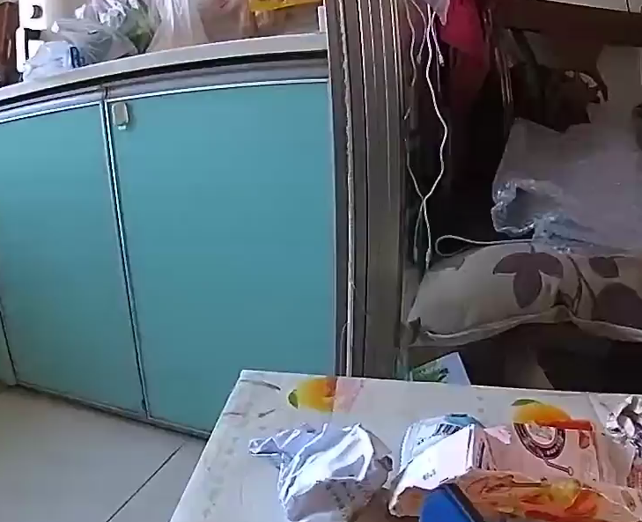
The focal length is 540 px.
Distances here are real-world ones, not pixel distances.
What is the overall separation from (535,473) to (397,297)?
0.335 meters

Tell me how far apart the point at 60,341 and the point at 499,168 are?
3.156ft

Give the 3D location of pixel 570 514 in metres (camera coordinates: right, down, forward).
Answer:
(0.125, 0.112, 0.218)

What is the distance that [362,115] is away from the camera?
0.528 m

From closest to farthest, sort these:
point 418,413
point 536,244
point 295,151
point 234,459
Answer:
point 234,459, point 418,413, point 536,244, point 295,151

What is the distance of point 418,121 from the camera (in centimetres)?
76.8

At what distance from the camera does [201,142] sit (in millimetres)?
844

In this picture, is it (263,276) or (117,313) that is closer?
(263,276)

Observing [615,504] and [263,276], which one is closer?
[615,504]

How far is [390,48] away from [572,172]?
1.469ft

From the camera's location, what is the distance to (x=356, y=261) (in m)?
0.571

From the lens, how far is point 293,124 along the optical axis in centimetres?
78.8

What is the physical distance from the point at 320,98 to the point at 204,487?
0.596 metres

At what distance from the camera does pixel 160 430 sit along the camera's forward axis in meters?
1.086

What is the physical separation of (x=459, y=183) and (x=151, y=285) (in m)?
0.593

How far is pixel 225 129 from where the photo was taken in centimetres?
82.5

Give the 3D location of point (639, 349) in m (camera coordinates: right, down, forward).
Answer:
(0.492, 0.111, 0.713)

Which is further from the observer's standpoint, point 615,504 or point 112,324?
point 112,324

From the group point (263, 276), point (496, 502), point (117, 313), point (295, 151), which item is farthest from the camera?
point (117, 313)

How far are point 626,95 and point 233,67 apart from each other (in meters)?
0.853

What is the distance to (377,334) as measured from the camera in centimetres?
58.6

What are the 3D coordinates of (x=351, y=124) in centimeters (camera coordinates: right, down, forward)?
(3.4, -13.6, 53.1)

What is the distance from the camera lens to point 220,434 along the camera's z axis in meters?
0.362
